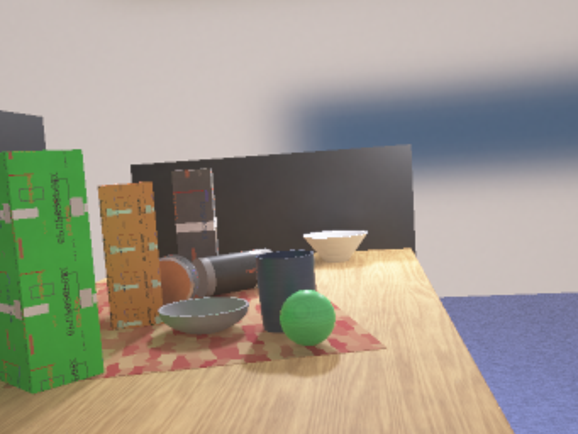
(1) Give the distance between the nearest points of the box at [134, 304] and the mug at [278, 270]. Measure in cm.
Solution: 15.4 cm
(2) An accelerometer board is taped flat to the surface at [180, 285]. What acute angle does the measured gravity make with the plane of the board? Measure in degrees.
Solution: 0°
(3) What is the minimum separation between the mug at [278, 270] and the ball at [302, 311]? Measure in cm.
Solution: 2.9 cm
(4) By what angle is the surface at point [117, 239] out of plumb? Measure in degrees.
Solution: 0°
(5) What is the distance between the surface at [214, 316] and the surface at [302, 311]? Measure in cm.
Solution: 14.0 cm
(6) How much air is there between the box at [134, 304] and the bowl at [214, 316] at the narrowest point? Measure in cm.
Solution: 2.1 cm
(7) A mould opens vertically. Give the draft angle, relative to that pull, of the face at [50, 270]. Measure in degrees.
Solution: 0°
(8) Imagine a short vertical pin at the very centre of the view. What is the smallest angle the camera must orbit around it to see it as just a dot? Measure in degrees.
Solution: 86°
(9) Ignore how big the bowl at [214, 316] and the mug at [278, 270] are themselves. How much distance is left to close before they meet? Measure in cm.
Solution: 1.7 cm
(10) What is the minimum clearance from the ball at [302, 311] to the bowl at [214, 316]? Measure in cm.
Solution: 8.2 cm
